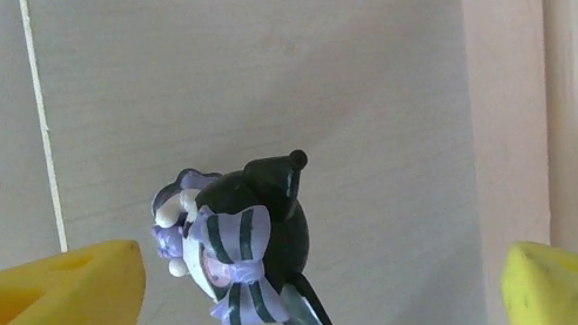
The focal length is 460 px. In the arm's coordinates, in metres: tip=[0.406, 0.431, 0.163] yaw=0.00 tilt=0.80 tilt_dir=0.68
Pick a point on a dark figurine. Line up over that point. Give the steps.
Dark figurine: pixel (232, 231)
Spot straight below the gripper: (270, 241)
Gap right in the image: about -0.008 m
Gap up in the image: about 0.003 m
Image right, in the arm's axes = (cos(yaw), sin(yaw)) = (cos(0.00), sin(0.00)) = (1.000, 0.000)
Image up, in the arm's axes = (-sin(yaw), cos(yaw)) = (0.000, 1.000)
Move = gap right * image right + gap up * image up = -0.008 * (1.000, 0.000) + 0.003 * (0.000, 1.000) = (-0.008, 0.003) m
Goal = tip + move = (0.406, 0.431) + (-0.008, 0.003) = (0.398, 0.434) m
Length of the move = sqrt((-0.008)^2 + 0.003^2) = 0.009 m
Lined up already (within 0.02 m)? 0.009 < 0.02, so yes
